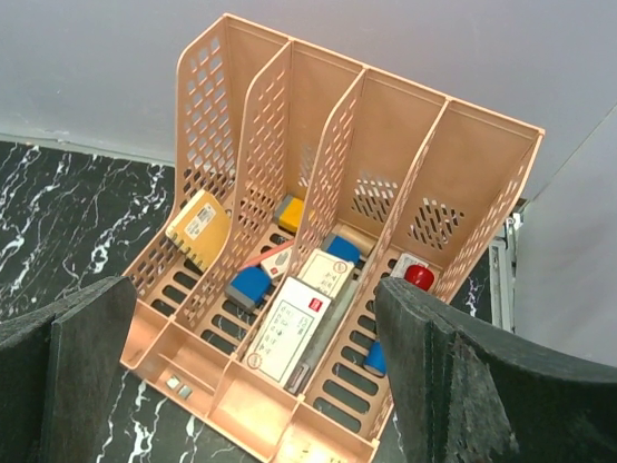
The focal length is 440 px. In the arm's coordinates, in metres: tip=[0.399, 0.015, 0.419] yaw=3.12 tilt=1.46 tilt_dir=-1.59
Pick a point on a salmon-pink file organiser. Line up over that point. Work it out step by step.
Salmon-pink file organiser: pixel (251, 399)
Where the gripper would land: (269, 446)
Offset right in the image ≈ -0.020 m
Offset up in the image ≈ 0.049 m
Image right, in the arm's axes = (cos(yaw), sin(yaw)) = (cos(3.12), sin(3.12)) = (-1.000, 0.022)
Image up, in the arm's axes = (-sin(yaw), cos(yaw)) = (-0.022, -1.000)
Move = offset right · image right + offset up · image up = -0.020 · (-1.000, 0.022) + 0.049 · (-0.022, -1.000) = (0.019, -0.049) m
New position = tip + move = (0.399, 0.015) + (0.019, -0.049) = (0.418, -0.034) m
Distance to move = √(0.019² + (-0.049)²) = 0.053 m
Lined up already (within 0.02 m)? 0.053 ≥ 0.02, so no
